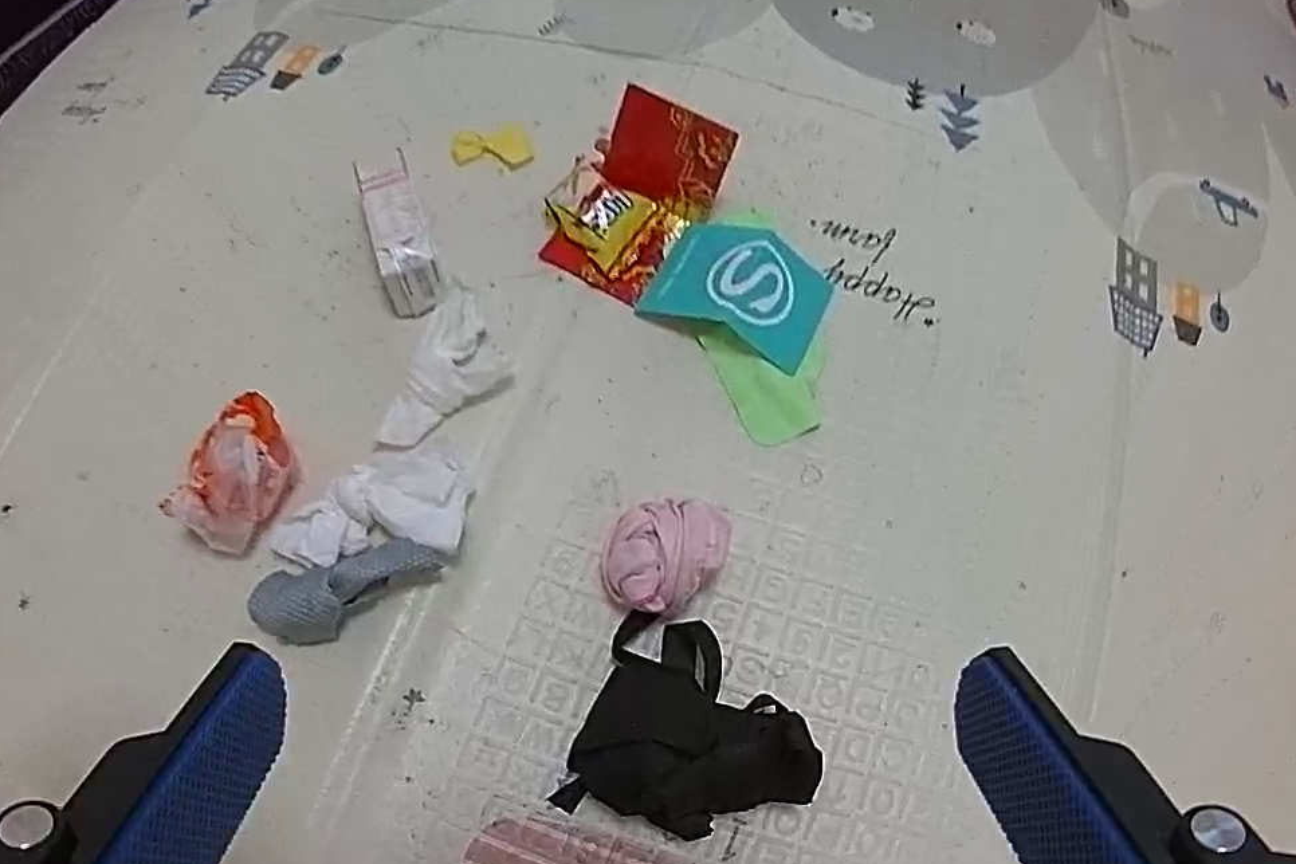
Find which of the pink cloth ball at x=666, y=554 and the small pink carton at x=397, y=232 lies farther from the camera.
the small pink carton
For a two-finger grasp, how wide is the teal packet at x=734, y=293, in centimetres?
11.5 cm
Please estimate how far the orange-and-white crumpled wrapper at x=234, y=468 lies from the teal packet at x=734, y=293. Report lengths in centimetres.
33.4 cm
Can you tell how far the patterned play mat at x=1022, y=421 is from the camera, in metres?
0.510 m
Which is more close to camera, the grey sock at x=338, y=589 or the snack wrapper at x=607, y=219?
the grey sock
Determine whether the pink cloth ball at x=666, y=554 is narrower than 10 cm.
yep
